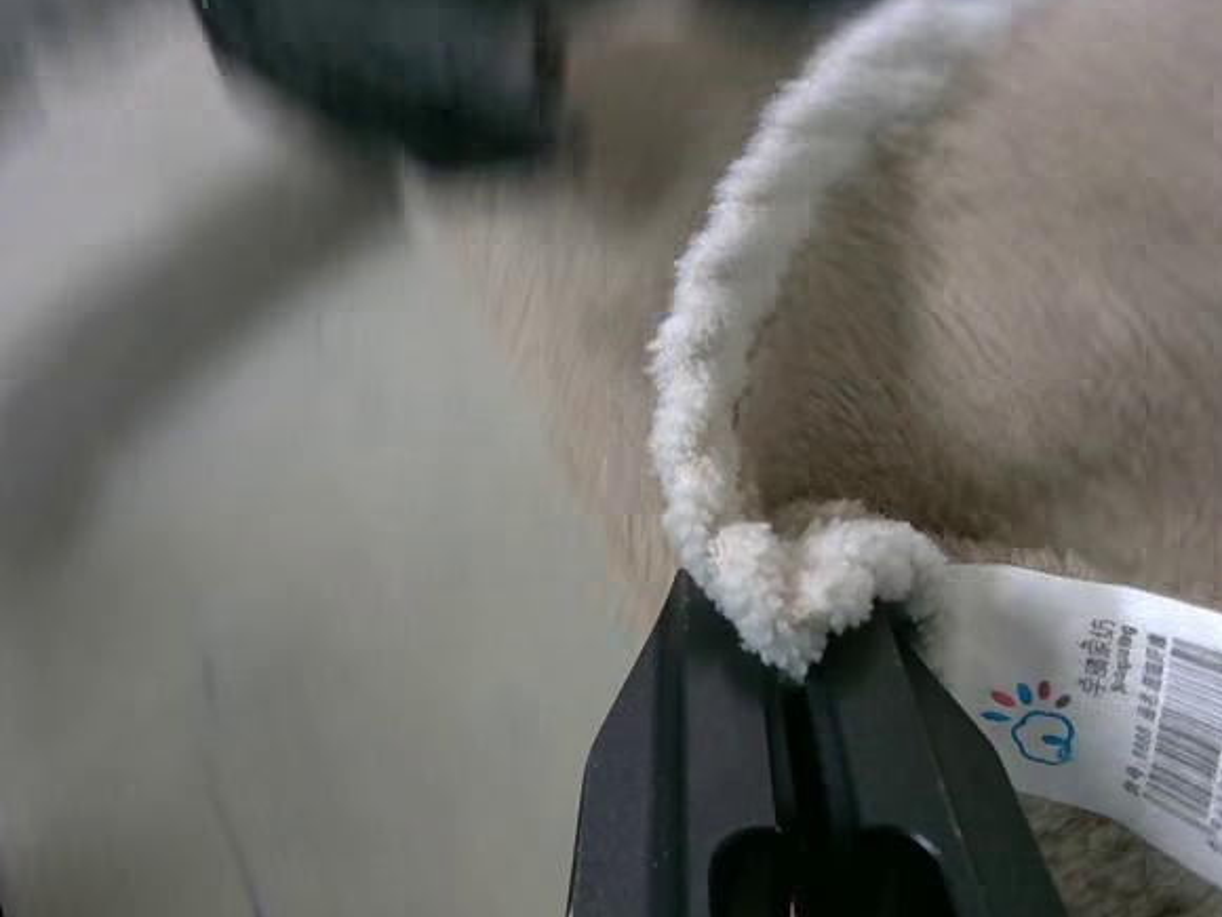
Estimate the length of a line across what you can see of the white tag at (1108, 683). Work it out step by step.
True size ≈ 2.4 cm
Edge pixels: (1073, 804), (1136, 589)
Apparent size = √((1136 − 1073)² + (804 − 589)²) = 224 px
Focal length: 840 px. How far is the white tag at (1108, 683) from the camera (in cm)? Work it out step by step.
Depth = focal length × true size ÷ apparent size = 840 × 2.4 ÷ 224 = 9.0 cm
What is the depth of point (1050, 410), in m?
0.092
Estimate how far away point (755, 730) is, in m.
0.064
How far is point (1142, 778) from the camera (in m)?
0.087
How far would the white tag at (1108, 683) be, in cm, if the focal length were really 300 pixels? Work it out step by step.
Depth = focal length × true size ÷ apparent size = 300 × 2.4 ÷ 224 = 3.2 cm
